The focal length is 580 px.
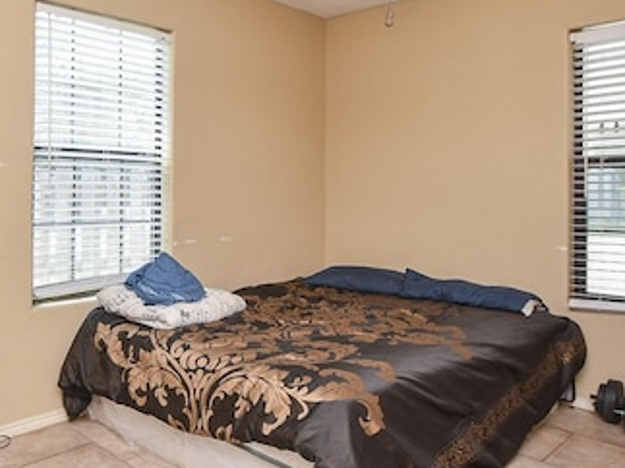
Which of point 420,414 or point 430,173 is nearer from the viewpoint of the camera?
point 420,414

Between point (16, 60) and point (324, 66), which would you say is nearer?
point (16, 60)

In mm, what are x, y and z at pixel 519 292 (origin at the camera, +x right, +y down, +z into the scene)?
(1089, 303, 3502)

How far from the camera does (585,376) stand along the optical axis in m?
3.55

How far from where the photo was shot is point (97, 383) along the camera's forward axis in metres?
2.55

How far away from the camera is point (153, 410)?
2294 millimetres

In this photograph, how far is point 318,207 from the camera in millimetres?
4398

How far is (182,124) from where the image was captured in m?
3.24

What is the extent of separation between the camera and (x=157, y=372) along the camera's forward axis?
229 centimetres

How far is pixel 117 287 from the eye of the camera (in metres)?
2.74

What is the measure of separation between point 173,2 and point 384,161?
1.83 m

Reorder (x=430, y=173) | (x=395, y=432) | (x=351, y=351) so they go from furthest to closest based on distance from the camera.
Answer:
1. (x=430, y=173)
2. (x=351, y=351)
3. (x=395, y=432)

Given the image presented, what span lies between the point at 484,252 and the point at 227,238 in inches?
61.7

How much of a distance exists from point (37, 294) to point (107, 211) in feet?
1.83

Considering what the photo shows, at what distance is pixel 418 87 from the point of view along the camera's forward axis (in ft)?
13.1

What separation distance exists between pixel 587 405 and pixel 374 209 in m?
1.63

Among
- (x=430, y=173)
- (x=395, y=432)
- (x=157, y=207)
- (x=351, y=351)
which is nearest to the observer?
(x=395, y=432)

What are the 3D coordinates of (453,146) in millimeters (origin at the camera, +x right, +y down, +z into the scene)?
(864, -576, 3889)

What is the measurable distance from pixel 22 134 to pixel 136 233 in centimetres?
87

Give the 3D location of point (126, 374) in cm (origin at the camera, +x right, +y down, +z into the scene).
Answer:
(-80, 60, 242)

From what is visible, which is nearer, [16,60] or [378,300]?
[16,60]

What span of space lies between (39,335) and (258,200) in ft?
5.56

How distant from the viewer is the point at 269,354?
2.22 meters
